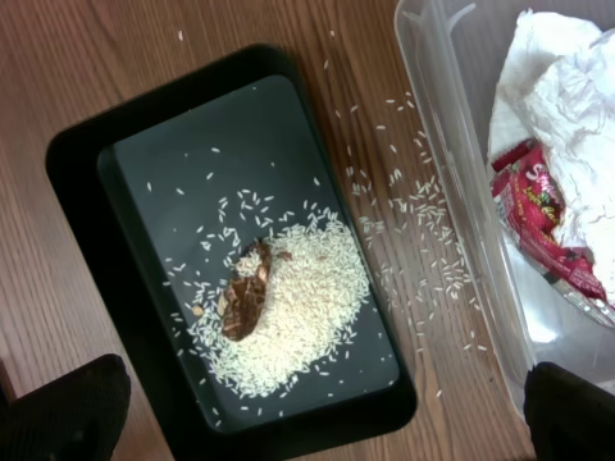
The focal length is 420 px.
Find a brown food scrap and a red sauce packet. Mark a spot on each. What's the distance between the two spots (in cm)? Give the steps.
Brown food scrap: pixel (246, 287), depth ≈ 29.6 cm
Red sauce packet: pixel (528, 199), depth ≈ 26.3 cm
Difference in the image plane ≈ 19.5 cm
Depth difference = 29.6 - 26.3 = 3.3 cm
Straight-line distance = √(difference in the image plane² + depth difference²) = √(19.5² + 3.3²) = 19.8 cm
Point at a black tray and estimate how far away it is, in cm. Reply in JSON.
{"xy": [235, 109], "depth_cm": 29.6}
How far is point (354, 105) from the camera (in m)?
0.290
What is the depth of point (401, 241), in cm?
30.2
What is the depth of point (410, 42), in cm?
28.0
